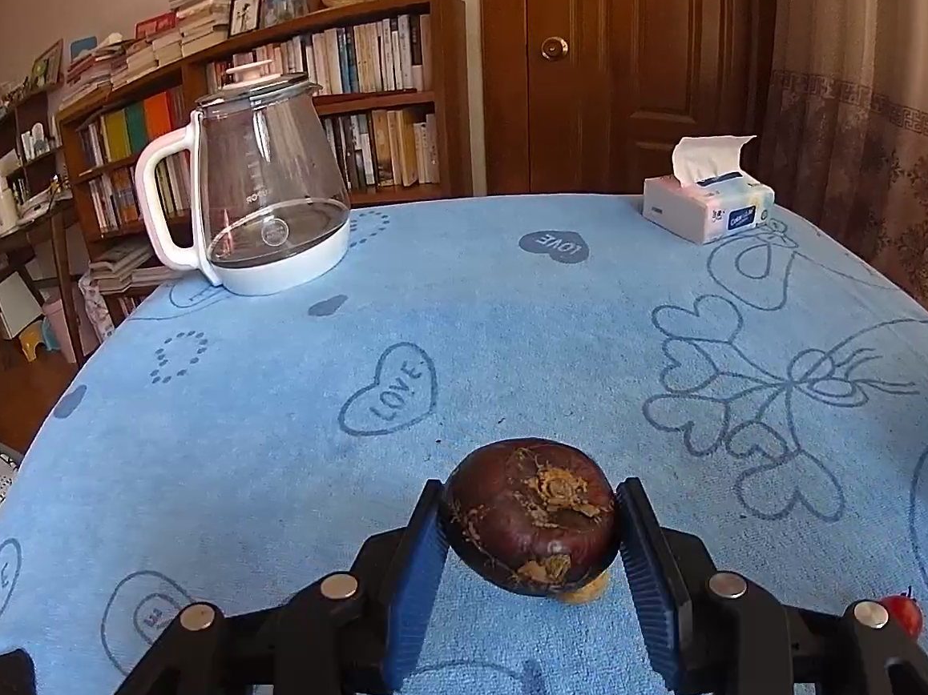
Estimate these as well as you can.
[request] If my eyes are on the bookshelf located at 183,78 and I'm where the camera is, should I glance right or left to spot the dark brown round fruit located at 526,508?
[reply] Right.
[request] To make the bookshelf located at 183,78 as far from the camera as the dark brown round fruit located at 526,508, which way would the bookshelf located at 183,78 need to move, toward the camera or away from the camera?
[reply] Toward the camera.
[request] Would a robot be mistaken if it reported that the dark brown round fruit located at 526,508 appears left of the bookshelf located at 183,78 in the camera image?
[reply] Yes.
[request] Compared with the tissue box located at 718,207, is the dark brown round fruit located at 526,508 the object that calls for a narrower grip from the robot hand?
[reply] Yes.
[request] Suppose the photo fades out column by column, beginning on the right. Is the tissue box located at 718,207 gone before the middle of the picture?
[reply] Yes.
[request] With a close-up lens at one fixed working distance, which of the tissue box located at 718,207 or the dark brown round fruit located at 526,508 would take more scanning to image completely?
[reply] The tissue box.
